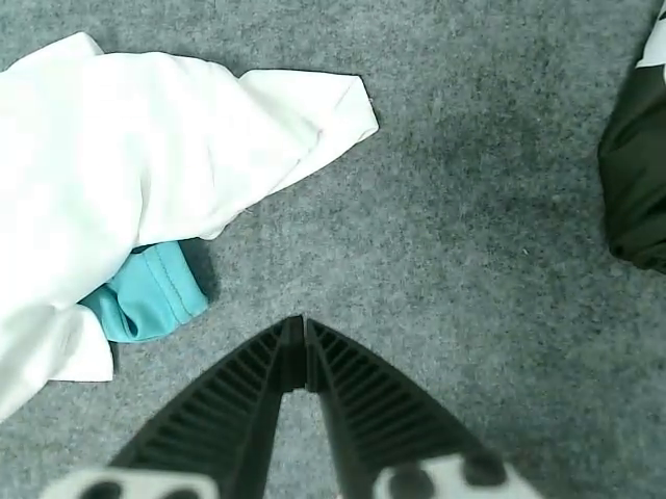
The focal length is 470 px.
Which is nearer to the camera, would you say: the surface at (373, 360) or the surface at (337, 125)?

The surface at (373, 360)

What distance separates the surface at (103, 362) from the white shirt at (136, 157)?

Approximately 0.12 m

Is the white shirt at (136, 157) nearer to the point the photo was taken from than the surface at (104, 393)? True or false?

True

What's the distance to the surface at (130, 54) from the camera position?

Approximately 0.23 m

